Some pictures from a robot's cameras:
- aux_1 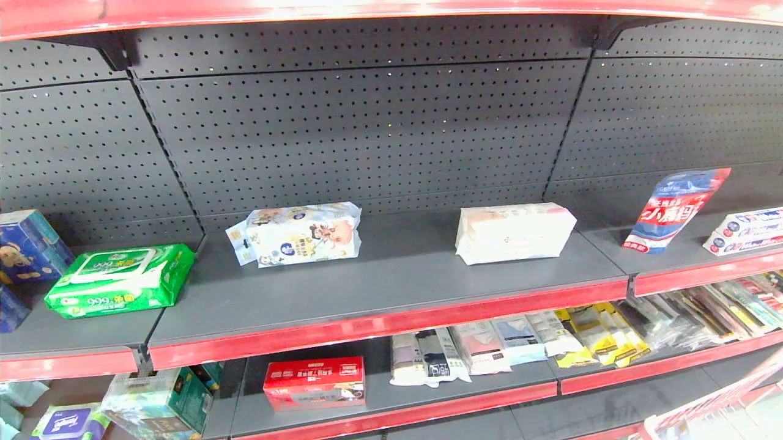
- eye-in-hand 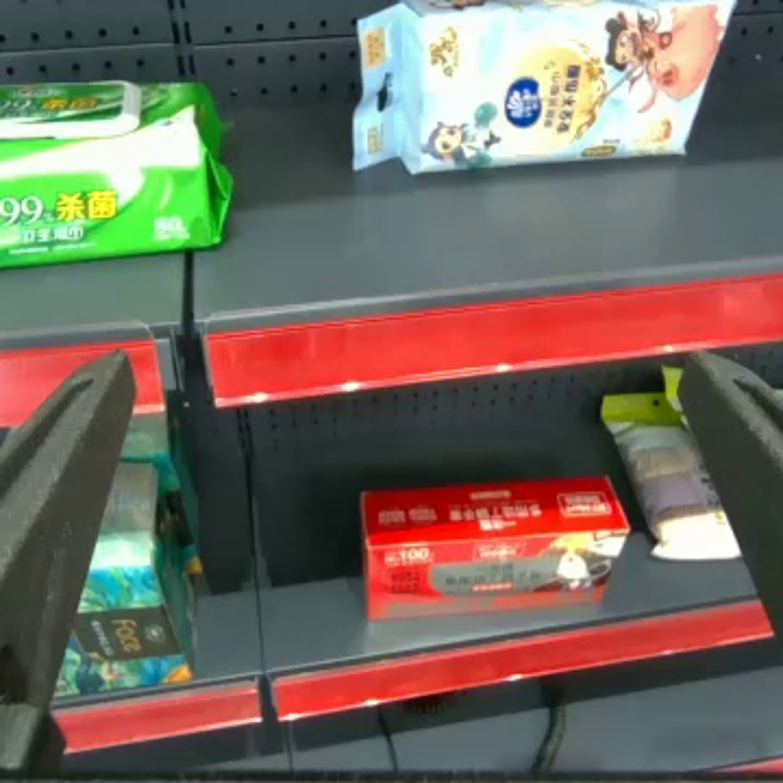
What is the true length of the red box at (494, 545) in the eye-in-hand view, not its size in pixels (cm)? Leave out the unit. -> 23.6
